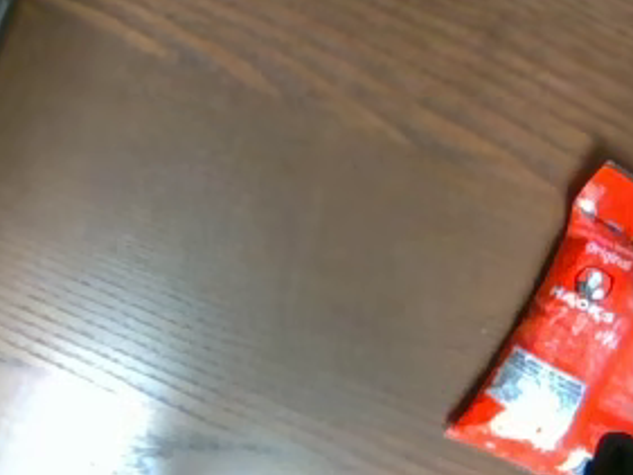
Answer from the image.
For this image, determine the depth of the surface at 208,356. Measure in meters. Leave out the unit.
0.400

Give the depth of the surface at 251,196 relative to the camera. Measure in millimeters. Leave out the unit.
393

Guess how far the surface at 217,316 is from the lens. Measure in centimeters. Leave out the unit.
39.8

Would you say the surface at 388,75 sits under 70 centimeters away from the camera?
yes

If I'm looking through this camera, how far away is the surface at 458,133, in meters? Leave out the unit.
0.401

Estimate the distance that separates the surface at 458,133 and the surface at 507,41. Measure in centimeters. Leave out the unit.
5.6

